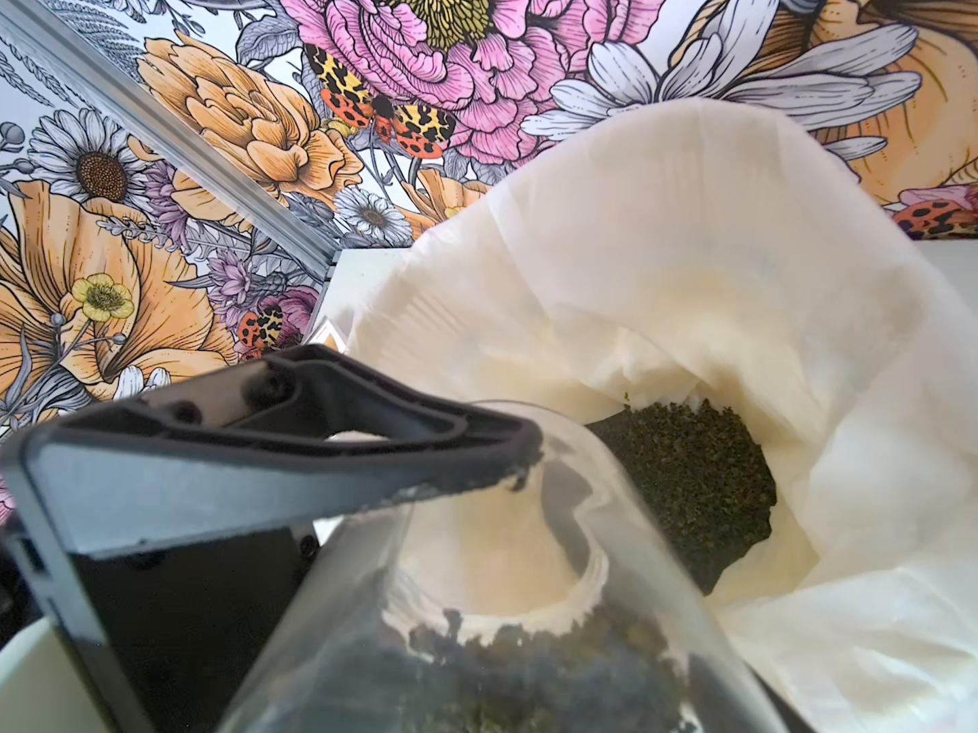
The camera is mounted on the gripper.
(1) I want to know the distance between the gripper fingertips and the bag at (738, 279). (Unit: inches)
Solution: I estimate 9.9 in.
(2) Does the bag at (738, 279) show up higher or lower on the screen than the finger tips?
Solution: The bag at (738, 279) is higher in the picture.
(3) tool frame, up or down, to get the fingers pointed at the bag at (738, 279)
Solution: You'd move up.
